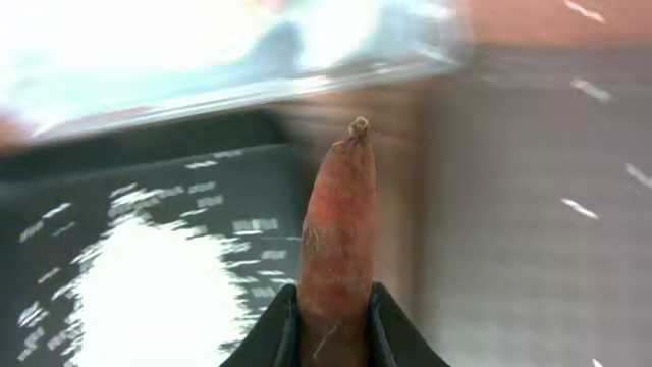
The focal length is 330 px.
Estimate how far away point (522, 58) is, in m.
0.206
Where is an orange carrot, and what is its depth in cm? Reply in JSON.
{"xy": [333, 292], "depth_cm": 7.7}
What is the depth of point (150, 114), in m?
0.239
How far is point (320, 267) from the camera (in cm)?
7.9
